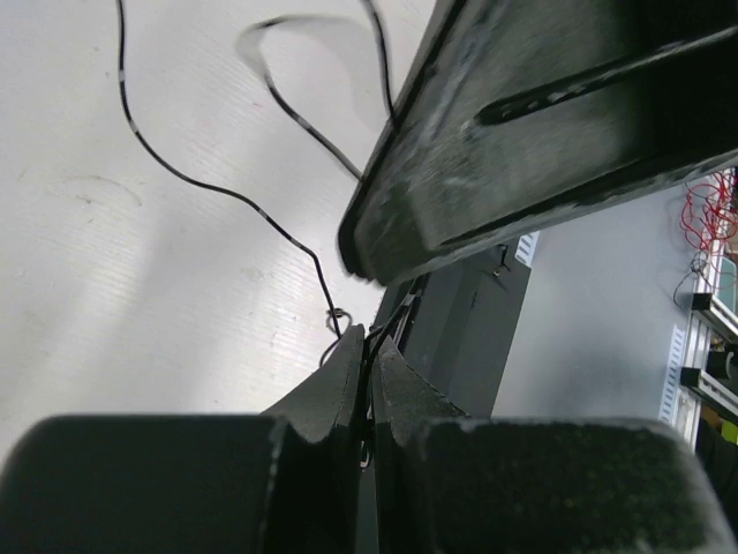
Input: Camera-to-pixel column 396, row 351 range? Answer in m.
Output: about 0.121 metres
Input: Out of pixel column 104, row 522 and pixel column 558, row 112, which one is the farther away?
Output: pixel column 558, row 112
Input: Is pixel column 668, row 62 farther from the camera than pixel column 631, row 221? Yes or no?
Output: no
